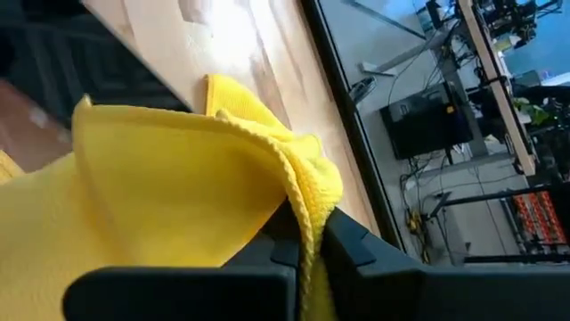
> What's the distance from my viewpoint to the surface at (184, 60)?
Approximately 23 centimeters.
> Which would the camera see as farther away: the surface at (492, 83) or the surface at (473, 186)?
It would be the surface at (473, 186).
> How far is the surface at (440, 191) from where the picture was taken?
I'd estimate 299 centimeters.
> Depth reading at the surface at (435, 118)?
I'd say 228 centimeters.
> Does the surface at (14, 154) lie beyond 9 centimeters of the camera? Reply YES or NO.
YES
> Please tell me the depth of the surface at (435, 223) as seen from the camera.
261 centimeters from the camera.
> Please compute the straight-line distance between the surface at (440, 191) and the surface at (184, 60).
Somewhere around 326 centimeters.
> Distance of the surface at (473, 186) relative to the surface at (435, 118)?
About 115 centimeters.
